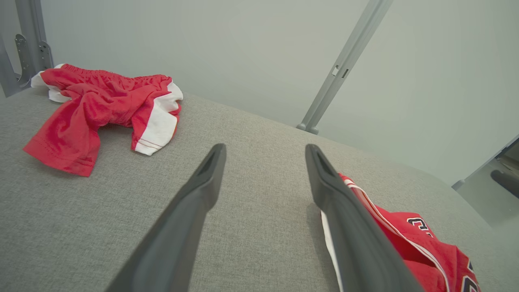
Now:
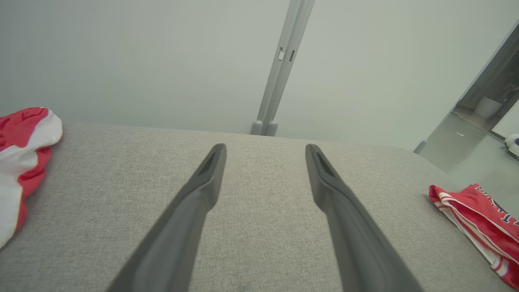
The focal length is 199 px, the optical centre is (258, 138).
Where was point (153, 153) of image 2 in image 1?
[237, 122]
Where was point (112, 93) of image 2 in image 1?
[196, 78]
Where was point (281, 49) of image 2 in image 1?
[337, 67]
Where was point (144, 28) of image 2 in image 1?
[234, 33]
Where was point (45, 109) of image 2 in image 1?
[169, 78]
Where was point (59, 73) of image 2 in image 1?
[163, 55]
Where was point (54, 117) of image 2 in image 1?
[174, 84]
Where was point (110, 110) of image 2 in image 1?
[189, 91]
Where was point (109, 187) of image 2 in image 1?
[214, 134]
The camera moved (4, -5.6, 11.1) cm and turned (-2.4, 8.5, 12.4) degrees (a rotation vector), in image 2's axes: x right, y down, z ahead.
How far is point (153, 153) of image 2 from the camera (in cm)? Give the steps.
Same point in image 1: (237, 122)
Lens distortion: small
Corrected for the turn = (237, 122) rotated by (2.4, -8.5, -12.4) degrees = (203, 121)
Shift in x = 203 - 153 = 50 px
Pixels from centre = 203 - 258 = -55 px
Depth = (focal length × move right - pixels from centre × move ahead) / shift = (199 × 4 - (-55) × 11.1) / 50 = (796 - (-610.5)) / 50 = 1406.5 / 50 = 28.1 cm
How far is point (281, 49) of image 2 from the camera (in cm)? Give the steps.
Same point in image 1: (337, 67)
Lens distortion: small
Corrected for the turn = (337, 67) rotated by (2.4, -8.5, -12.4) degrees = (289, 49)
Shift in x = 289 - 281 = 8 px, too small to triangulate
Estimated depth ≈ 61.3 cm
